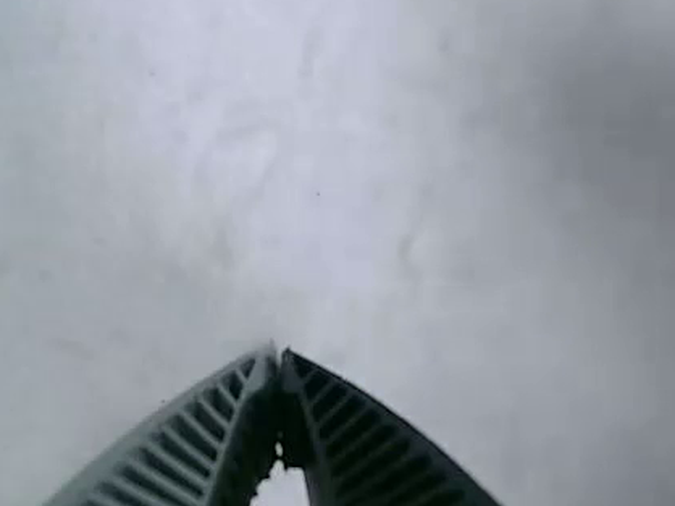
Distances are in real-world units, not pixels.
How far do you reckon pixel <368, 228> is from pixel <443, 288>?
21 mm.
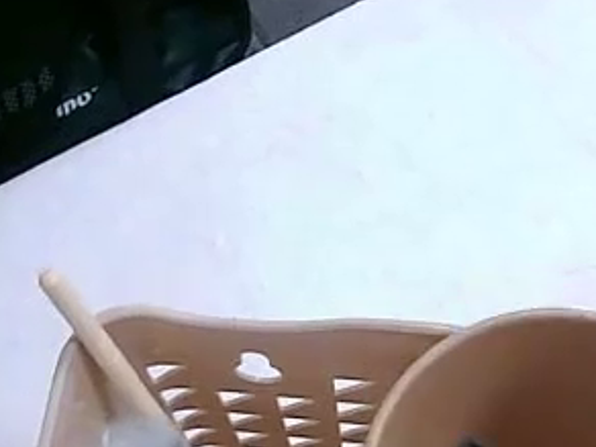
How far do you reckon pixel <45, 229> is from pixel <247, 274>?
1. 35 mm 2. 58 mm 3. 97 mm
3
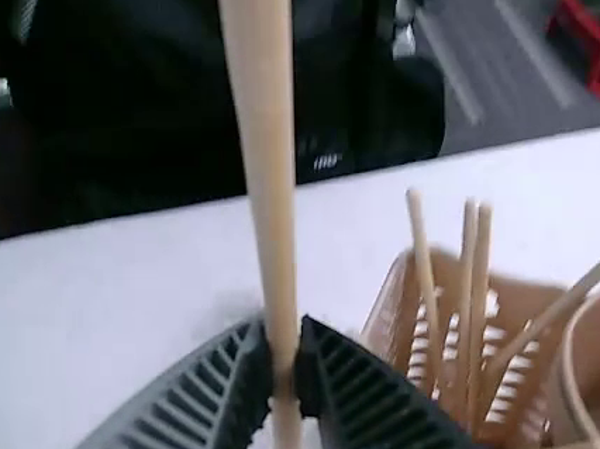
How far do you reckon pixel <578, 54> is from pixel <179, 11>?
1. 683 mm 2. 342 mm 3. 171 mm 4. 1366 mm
4
